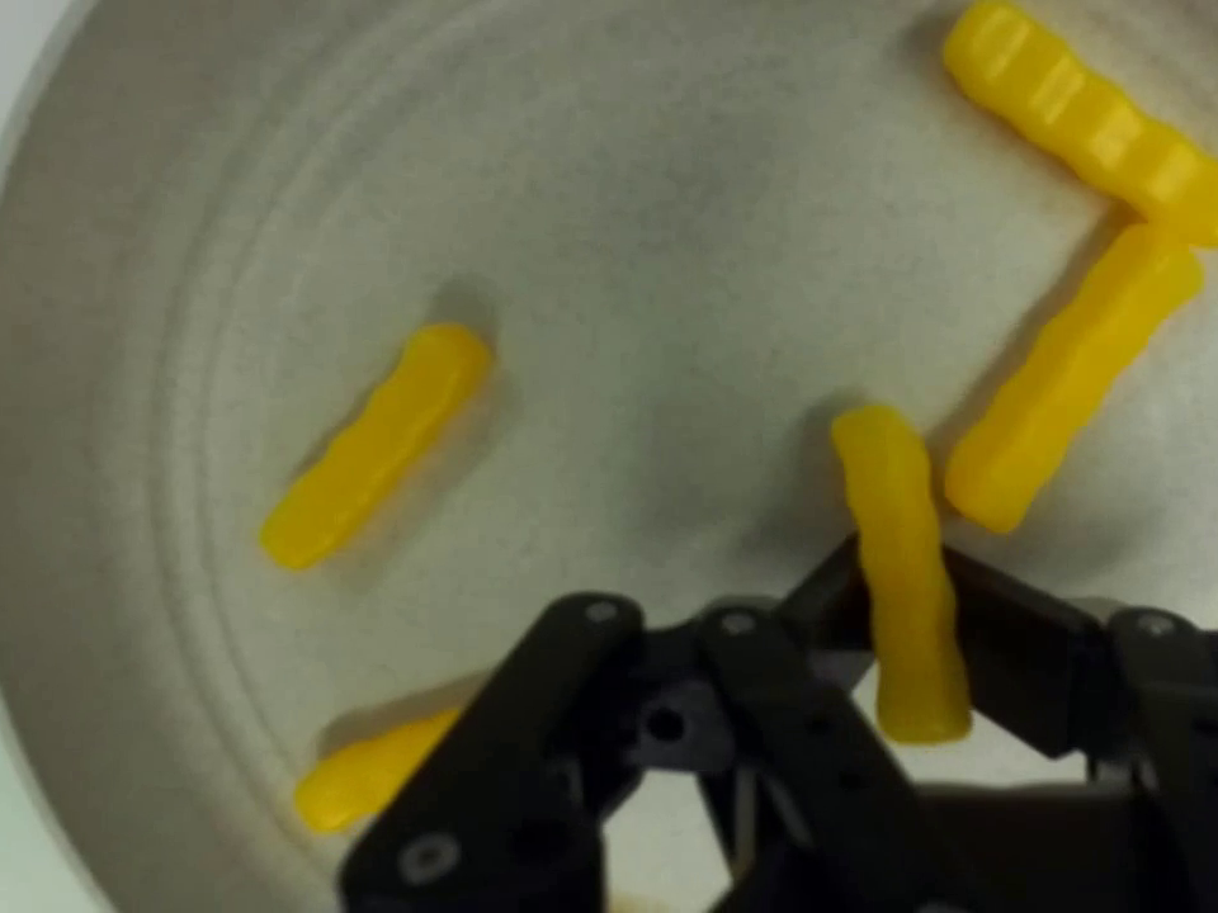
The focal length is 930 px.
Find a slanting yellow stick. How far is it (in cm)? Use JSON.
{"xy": [924, 701], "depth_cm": 10.1}
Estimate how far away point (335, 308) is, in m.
0.164
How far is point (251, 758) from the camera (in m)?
0.183
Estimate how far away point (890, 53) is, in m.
0.147
